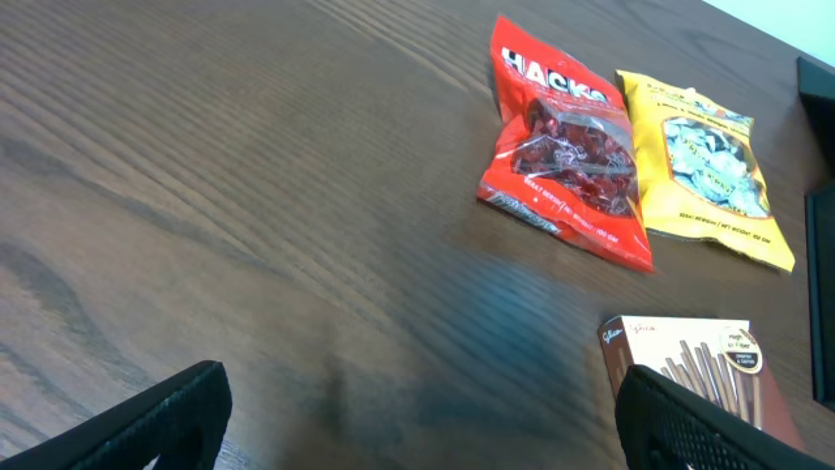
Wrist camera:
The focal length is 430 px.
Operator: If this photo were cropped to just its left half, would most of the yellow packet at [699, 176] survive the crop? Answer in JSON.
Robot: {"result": "no"}
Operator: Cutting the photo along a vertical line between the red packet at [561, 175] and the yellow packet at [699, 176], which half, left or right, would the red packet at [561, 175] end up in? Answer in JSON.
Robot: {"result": "left"}
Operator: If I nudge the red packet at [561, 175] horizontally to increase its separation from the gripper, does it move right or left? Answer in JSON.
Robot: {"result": "right"}
